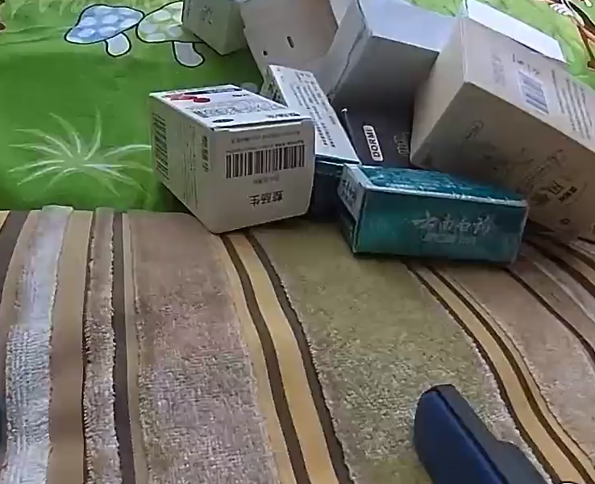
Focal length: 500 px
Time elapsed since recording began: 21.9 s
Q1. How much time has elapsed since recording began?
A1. 21.9 s have elapsed since recording began.

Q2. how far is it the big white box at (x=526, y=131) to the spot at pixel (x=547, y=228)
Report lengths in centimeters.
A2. 5.9 centimeters.

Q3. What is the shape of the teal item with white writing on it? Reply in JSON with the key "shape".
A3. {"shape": "rectangular box"}

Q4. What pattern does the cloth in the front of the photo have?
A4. The cloth in the front has a pattern of stripes.

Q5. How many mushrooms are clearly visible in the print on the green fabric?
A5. There are two mushrooms clearly visible on the green fabric.

